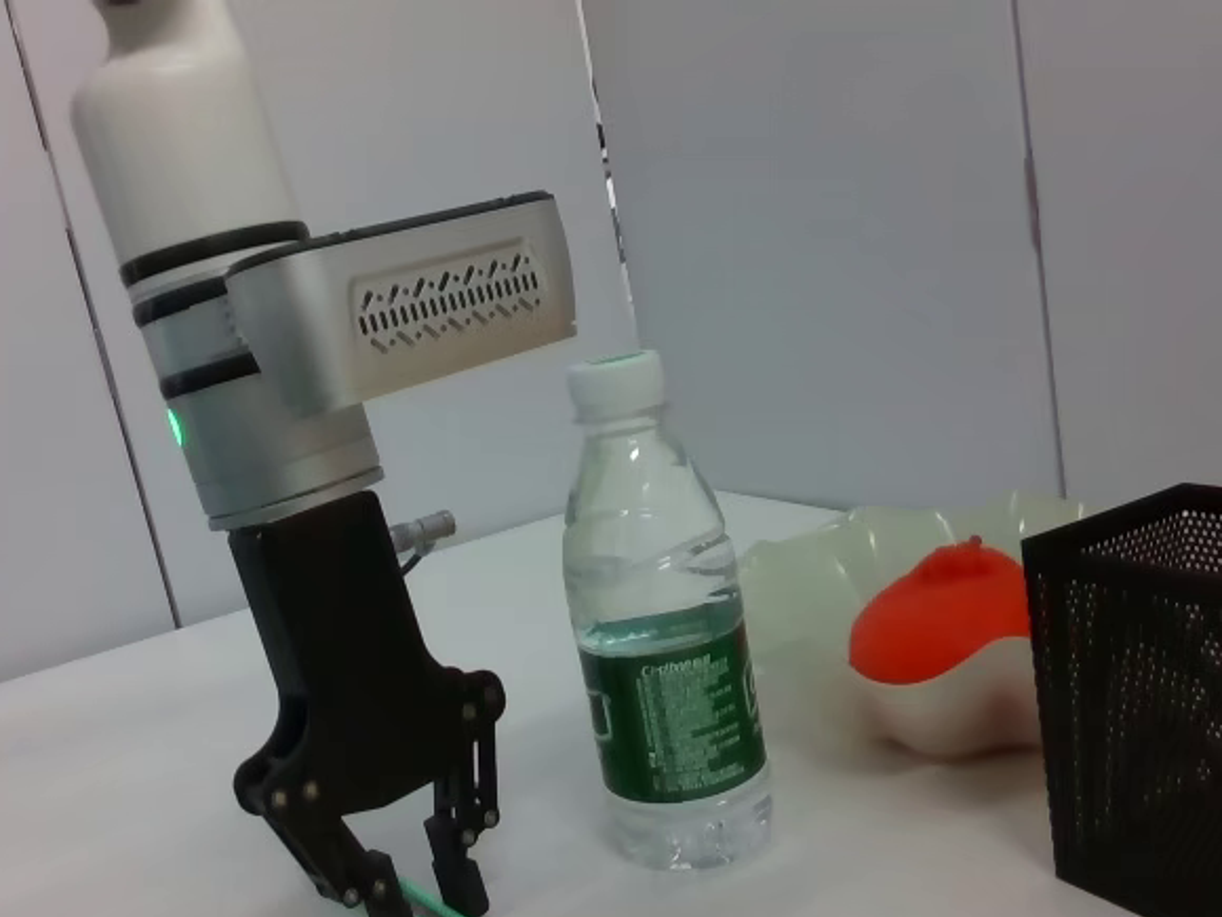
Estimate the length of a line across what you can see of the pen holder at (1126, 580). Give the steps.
True span ≈ 11.7 cm
Edges: (1122, 509), (1122, 905)
Span in pixels = 905 − 509 = 396 px
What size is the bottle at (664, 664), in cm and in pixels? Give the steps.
True span ≈ 17.6 cm
Edges: (619, 357), (694, 867)
Span in pixels = √((694 − 619)² + (867 − 357)²) = 515 px
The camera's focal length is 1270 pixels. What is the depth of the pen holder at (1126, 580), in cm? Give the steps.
Depth = focal length × true span / span in pixels = 1270 × 11.7 / 396 = 37.5 cm
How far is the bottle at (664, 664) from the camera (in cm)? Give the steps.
Depth = focal length × true span / span in pixels = 1270 × 17.6 / 515 = 43.4 cm
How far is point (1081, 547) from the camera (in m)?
0.382
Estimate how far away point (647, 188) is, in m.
0.963
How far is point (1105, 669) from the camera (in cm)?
35.7
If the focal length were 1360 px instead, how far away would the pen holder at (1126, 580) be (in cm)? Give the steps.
Depth = focal length × true span / span in pixels = 1360 × 11.7 / 396 = 40.2 cm
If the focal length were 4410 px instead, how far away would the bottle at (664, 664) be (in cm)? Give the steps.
Depth = focal length × true span / span in pixels = 4410 × 17.6 / 515 = 150.7 cm
